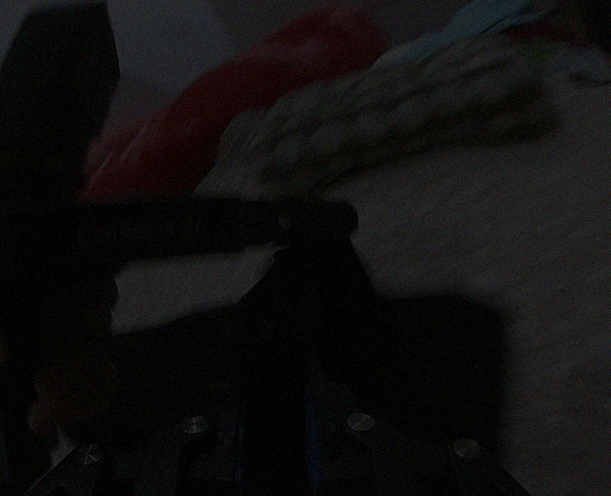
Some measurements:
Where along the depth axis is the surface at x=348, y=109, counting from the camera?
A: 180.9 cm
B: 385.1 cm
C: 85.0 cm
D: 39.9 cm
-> D: 39.9 cm
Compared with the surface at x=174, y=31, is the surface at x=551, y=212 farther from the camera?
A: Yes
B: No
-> B: No
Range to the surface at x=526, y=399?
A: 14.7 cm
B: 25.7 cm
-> A: 14.7 cm
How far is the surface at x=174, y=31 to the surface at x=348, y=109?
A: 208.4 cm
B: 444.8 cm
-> A: 208.4 cm
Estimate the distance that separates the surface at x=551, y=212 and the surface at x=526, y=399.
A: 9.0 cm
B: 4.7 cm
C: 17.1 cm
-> C: 17.1 cm
